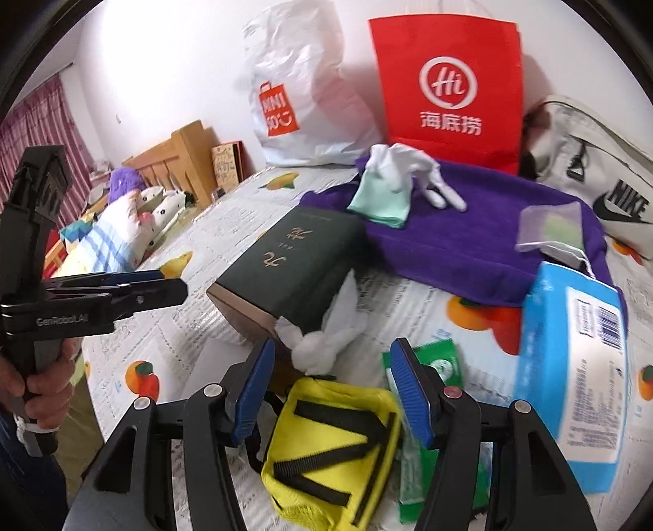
**Question:** Is the distance from the camera to the dark green book at (294, 257) smaller than the distance from the camera to the white glove at (412, 171)?
**Answer:** Yes

**Question:** Is the distance from the camera to point (333, 81) smaller than the distance from the camera to the purple towel at (481, 237)?
**Answer:** No

**Question:** Is the distance from the camera to the white Miniso bag at (301, 94) smaller than the distance from the camera to the crumpled white tissue at (327, 339)?
**Answer:** No

**Question:** Is the distance from the camera to the mint cloth at (380, 200) smaller than the distance from the camera to point (463, 248)?
**Answer:** No

**Question:** Is the distance from the camera to point (150, 344) smaller than the distance from the camera to point (228, 234)?
**Answer:** Yes

**Question:** Is the distance from the camera to point (258, 254) smaller than the distance from the camera to point (490, 171)?
**Answer:** Yes

**Question:** 10 cm: is point (386, 178) farther than that from the camera?
**Answer:** Yes

**Question:** Distance of the white Miniso bag at (301, 94) relative to the red paper bag at (448, 89)?
**Answer:** ~22.2 cm

